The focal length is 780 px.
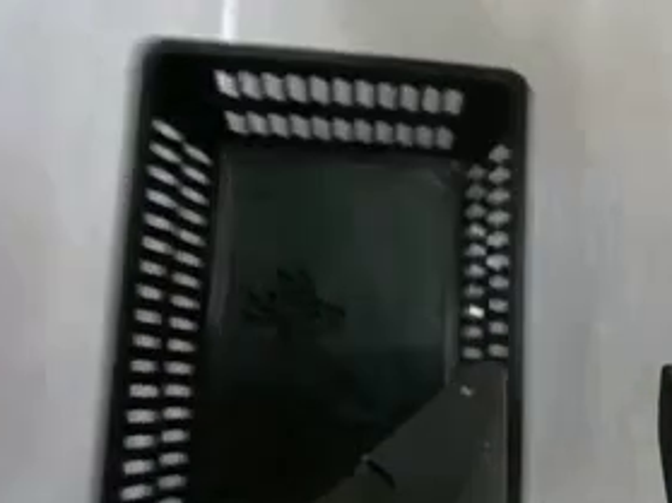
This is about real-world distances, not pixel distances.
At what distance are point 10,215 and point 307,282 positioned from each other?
9.8 cm

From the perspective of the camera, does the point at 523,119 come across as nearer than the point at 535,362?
Yes

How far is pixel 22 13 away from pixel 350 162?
0.396 feet

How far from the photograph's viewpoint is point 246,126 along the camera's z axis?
272 millimetres

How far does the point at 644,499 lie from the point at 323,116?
173mm

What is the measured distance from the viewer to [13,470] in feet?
0.889

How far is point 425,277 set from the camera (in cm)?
27.3

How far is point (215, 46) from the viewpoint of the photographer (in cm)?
23.3

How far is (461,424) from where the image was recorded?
0.084 m

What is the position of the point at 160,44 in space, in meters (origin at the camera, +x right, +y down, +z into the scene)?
(-0.047, -0.057, 0.233)

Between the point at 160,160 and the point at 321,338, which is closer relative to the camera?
the point at 160,160

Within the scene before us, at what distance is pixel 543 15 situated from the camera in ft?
0.955

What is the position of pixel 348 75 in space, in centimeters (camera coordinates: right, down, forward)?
(0.5, -5.2, 23.7)

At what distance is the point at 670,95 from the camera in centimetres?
28.4

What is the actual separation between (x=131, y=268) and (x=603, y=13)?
0.641ft

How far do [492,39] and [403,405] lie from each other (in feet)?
0.456

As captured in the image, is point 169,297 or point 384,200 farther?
point 384,200

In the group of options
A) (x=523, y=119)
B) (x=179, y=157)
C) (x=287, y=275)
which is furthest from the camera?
(x=287, y=275)

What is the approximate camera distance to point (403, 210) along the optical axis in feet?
0.908

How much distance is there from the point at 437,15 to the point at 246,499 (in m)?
0.183

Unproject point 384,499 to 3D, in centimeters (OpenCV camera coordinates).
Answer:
(0.4, 2.2, 6.8)

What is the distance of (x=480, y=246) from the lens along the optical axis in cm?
25.5

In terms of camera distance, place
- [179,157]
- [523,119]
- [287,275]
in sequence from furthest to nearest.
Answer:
1. [287,275]
2. [179,157]
3. [523,119]
